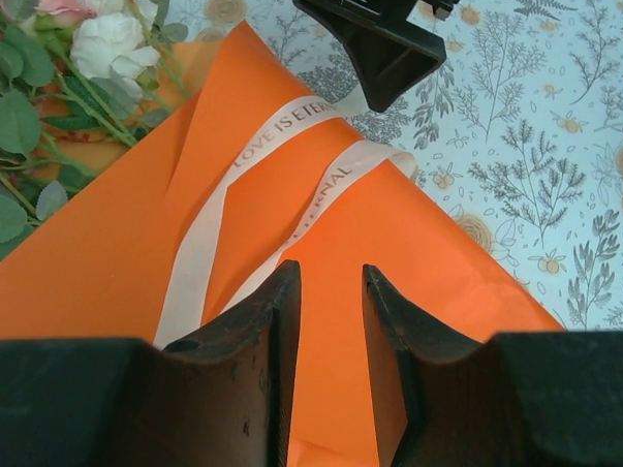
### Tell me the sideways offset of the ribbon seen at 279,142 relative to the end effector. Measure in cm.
left 4

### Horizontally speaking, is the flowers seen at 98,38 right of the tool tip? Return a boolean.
false

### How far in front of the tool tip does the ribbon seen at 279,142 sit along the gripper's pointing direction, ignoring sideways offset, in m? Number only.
0.14

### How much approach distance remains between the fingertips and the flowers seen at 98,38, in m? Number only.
0.21

